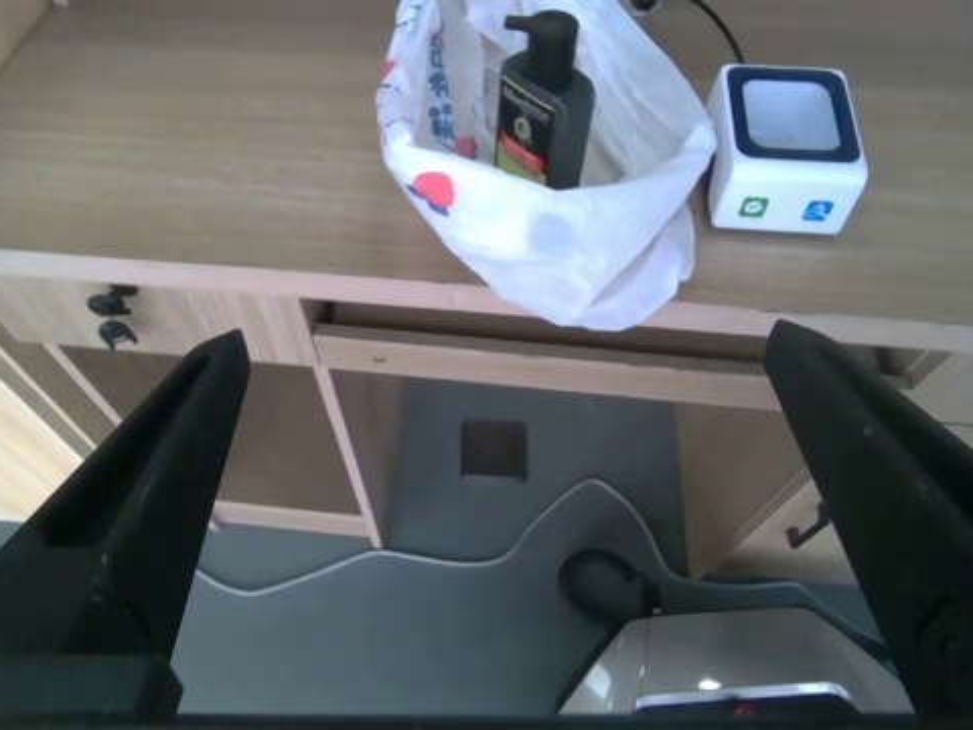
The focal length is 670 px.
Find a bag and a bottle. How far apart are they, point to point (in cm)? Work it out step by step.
Bag: pixel (578, 252), depth ≈ 39.3 cm
Bottle: pixel (548, 90), depth ≈ 42.7 cm
Gap across the image ≈ 11.3 cm
Depth gap = 42.7 - 39.3 = 3.4 cm
Total distance = sqrt(gap across the image^2 + depth gap^2) = sqrt(11.3^2 + 3.4^2) = 11.8 cm
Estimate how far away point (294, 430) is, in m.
1.05
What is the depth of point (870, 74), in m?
0.60
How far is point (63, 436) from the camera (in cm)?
76.5
